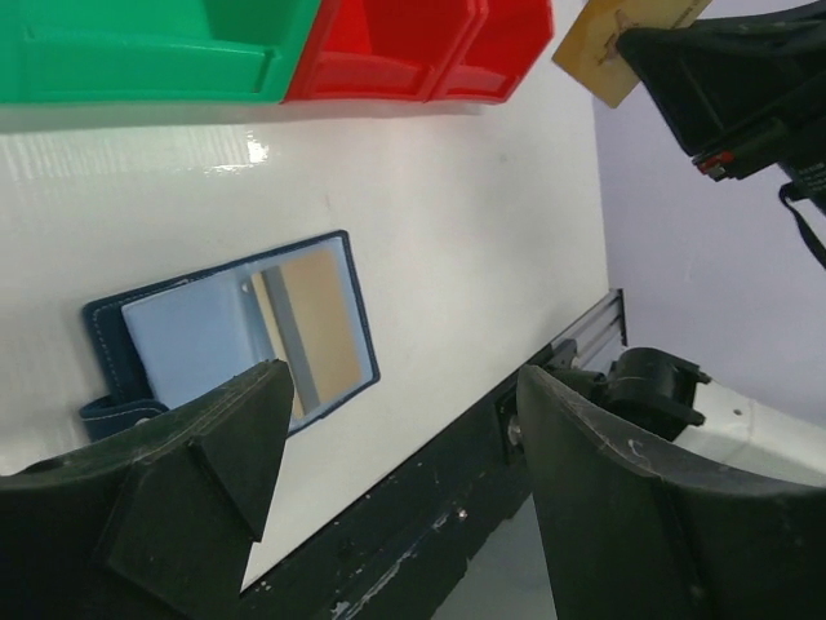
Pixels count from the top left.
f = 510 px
### Going sideways, which direction moves the gripper away from the thin tan credit card located at x=586, y=54: right or left?
left

### Which side of the thin tan credit card located at x=586, y=54 is the card holder located at x=173, y=339 on in the image, left or right?
left

### relative to the card holder located at x=173, y=339, is the thin tan credit card located at x=586, y=54 down or up in the photo
up

